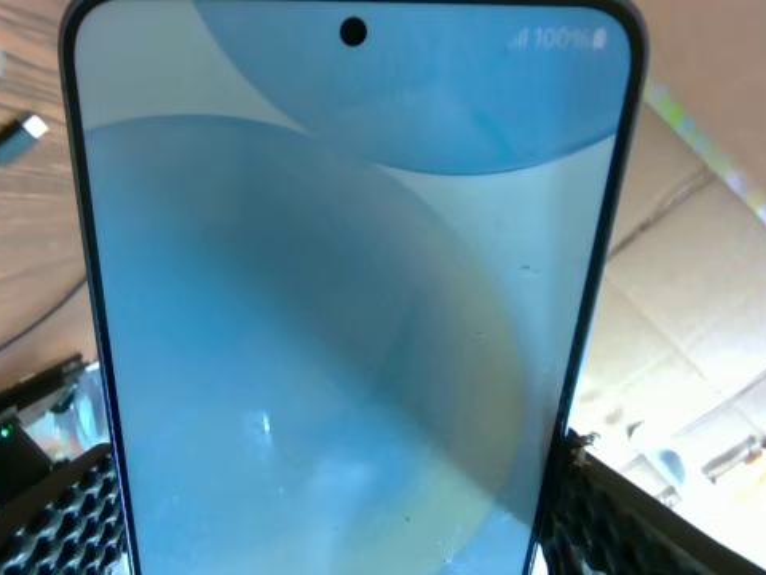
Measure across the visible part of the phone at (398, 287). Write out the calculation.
Physical size ≈ 7.6 cm
Endpoints: (91, 287), (596, 287)
Size in pixels = 596 - 91 = 505 px
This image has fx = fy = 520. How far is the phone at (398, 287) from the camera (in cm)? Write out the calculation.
Depth = focal length · physical size / size in pixels = 520 · 7.6 / 505 = 7.8 cm
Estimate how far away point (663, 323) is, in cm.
85.5
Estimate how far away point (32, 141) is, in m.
0.248
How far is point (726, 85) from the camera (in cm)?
61.2
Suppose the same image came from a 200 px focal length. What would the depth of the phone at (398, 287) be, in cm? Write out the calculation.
Depth = focal length · physical size / size in pixels = 200 · 7.6 / 505 = 3.0 cm
